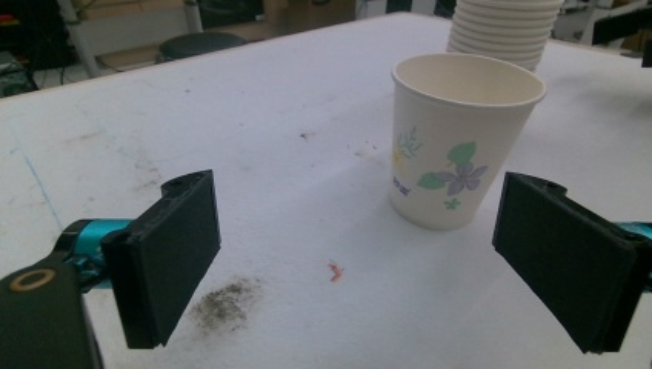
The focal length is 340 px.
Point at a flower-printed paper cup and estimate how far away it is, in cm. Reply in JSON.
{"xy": [455, 165], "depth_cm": 16.4}
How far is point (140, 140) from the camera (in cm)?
26.6
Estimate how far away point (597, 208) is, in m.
0.211
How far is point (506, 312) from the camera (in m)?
0.151
